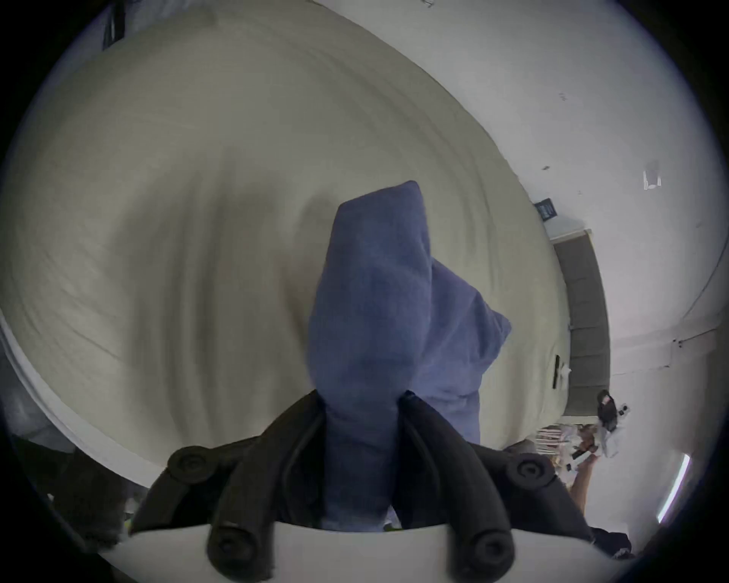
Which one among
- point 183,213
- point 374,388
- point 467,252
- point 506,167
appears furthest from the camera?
point 506,167

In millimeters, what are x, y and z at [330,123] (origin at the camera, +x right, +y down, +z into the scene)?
(-36, -175, 176)

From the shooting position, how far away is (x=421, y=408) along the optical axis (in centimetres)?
7.4

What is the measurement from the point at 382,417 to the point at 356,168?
0.201 m

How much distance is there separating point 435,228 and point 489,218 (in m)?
0.201

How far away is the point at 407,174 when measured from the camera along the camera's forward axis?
0.227 meters

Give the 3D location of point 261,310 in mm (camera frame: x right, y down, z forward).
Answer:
(-64, 11, 123)

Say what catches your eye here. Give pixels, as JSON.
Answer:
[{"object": "cloth", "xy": [375, 296]}]

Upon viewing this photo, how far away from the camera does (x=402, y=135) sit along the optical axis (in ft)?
0.787

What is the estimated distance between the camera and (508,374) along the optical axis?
30.5 centimetres

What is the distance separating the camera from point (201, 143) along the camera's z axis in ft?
0.347

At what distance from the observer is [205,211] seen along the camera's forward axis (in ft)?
0.358

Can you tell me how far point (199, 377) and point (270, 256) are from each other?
0.293 ft

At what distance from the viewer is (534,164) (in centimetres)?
77.0

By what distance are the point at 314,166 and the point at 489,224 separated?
0.325 meters

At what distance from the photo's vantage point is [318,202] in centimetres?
15.7

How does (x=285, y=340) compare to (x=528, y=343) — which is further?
(x=528, y=343)

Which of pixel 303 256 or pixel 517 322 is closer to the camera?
pixel 303 256
